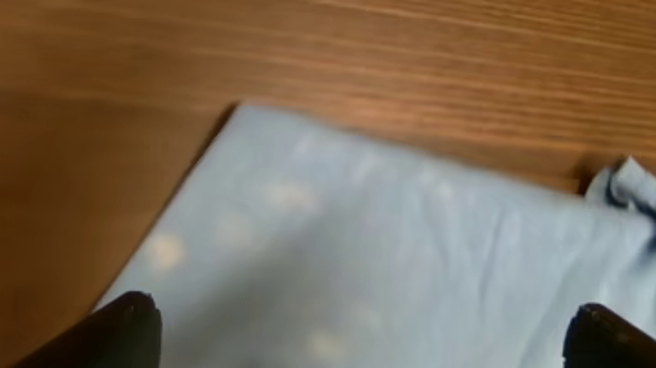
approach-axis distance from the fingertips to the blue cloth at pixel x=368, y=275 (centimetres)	8
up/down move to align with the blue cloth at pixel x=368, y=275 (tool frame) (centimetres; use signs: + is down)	6
